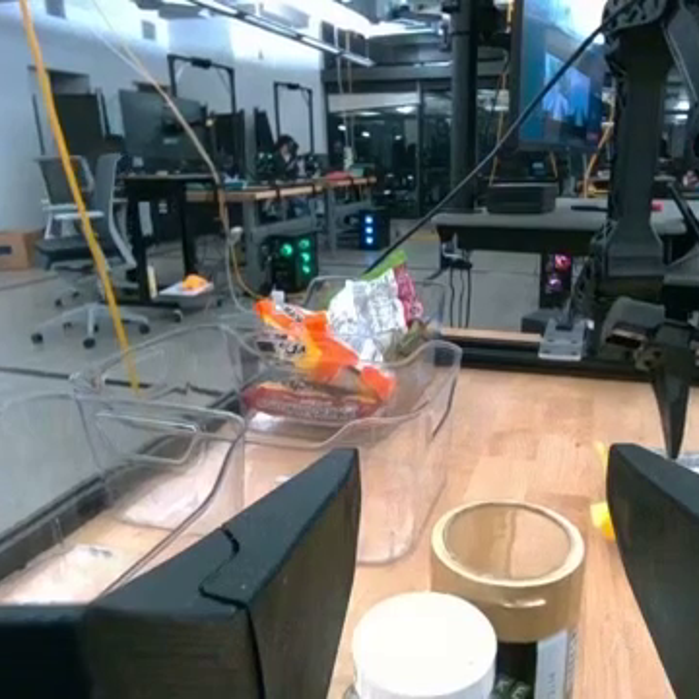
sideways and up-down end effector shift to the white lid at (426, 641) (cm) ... 1 left, 9 down
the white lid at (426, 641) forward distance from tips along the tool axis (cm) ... 5
